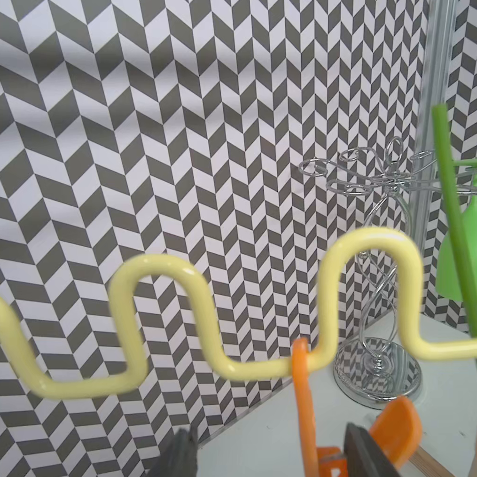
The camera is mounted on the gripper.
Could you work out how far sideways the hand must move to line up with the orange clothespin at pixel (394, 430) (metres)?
right 0.042 m
